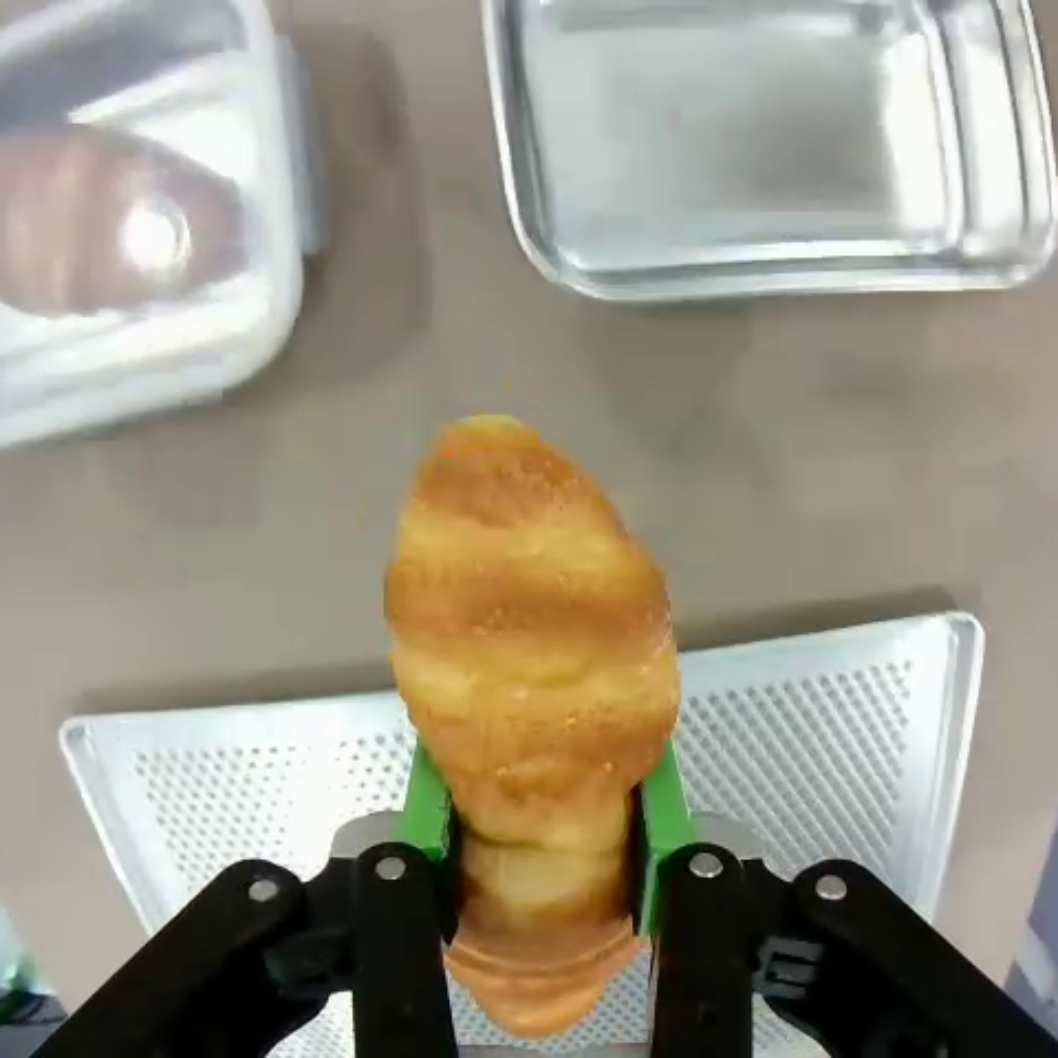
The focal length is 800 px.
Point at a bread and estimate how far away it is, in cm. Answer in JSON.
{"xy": [527, 607], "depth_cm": 11.4}
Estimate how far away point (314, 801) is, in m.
0.33
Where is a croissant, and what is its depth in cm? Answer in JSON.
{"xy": [78, 219], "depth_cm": 21.7}
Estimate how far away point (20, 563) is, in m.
0.29
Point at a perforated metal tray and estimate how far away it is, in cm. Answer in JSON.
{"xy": [827, 739], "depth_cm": 33.0}
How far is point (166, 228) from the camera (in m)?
0.24
